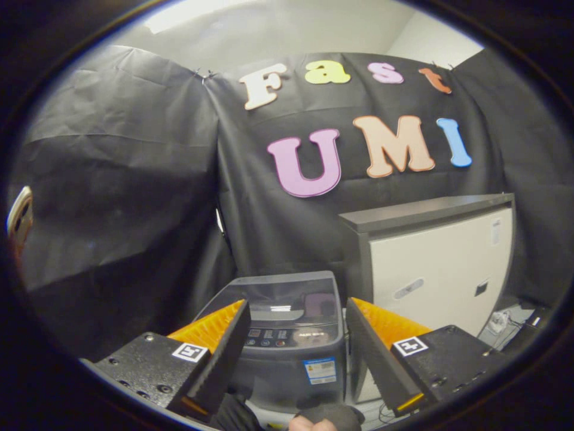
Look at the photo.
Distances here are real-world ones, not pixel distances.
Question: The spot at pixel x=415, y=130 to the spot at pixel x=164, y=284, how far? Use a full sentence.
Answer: A string stretched from the spot at pixel x=415, y=130 to the spot at pixel x=164, y=284 would measure 978 millimeters.

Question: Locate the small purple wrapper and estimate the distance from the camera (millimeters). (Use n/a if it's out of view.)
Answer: n/a

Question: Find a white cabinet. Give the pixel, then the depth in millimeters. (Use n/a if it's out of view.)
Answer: x=438, y=269, 280 millimeters

